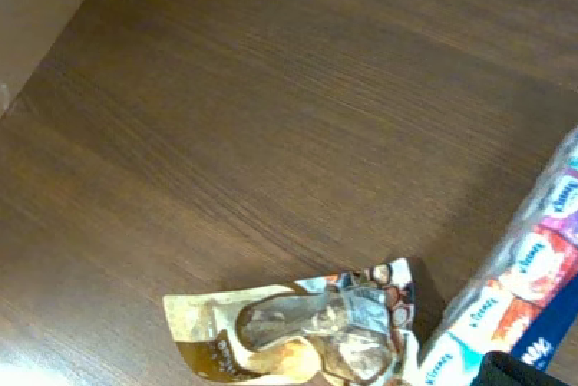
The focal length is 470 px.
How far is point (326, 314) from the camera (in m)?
0.387
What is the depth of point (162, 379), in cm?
44.2
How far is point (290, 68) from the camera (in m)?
0.511
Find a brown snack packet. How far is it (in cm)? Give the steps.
Position in the image: (261, 336)
Opposite edges: (194, 370), (413, 335)
Span in the image = sqrt((413 - 194)^2 + (370 - 335)^2) = 222 px
Real span ≈ 17.9 cm
Distance = focal length * real span / span in the image = 470 * 17.9 / 222 = 37.9 cm
